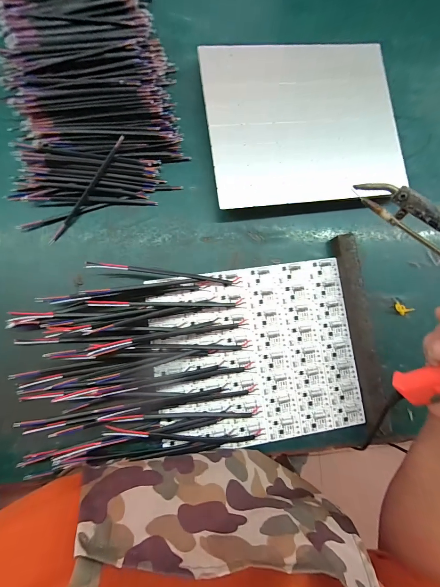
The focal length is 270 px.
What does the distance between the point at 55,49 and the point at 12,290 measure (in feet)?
0.887

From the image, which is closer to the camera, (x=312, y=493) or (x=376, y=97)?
(x=312, y=493)

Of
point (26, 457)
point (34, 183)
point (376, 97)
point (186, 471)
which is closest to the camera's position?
point (186, 471)

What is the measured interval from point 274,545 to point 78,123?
432 millimetres

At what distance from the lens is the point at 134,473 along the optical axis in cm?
21.3

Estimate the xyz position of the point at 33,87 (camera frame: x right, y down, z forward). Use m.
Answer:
(-0.204, -0.224, 0.289)

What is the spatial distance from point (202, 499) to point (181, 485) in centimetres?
1.9

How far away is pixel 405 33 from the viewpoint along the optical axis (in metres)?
0.423

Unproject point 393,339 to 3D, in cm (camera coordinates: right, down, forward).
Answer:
(22.1, 5.9, 33.8)

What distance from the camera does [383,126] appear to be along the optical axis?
1.125 ft

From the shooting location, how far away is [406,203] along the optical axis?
7.94 inches

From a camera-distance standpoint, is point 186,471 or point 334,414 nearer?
point 186,471

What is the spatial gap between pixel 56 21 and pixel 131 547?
19.11 inches

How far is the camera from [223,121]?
317mm

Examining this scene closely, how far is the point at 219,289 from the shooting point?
0.318m

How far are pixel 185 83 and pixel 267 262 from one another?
0.841 feet

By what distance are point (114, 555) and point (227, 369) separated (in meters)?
0.184

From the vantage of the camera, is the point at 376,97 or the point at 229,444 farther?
the point at 376,97

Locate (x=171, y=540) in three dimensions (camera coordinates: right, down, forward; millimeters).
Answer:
(-31, 158, 170)

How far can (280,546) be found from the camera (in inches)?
7.25

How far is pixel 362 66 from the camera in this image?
0.345 meters

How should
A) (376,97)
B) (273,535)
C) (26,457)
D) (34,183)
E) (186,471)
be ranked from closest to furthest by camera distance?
(273,535) → (186,471) → (26,457) → (34,183) → (376,97)

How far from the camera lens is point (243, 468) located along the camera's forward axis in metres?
0.263
